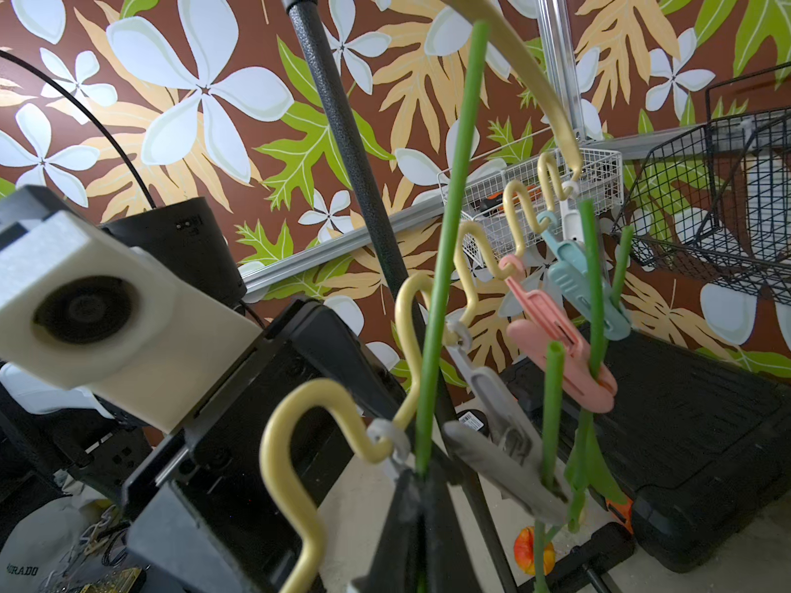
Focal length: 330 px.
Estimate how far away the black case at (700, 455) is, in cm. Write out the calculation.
True size ≈ 27.7 cm
Edge pixels: (663, 564), (731, 366)
Size in the image = √((731 − 663)² + (564 − 366)²) = 209 px
Distance from the camera = focal length × true size ÷ size in the image = 330 × 27.7 ÷ 209 = 43.7 cm
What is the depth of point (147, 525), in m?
0.109
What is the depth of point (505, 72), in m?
0.617
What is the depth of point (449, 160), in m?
0.640
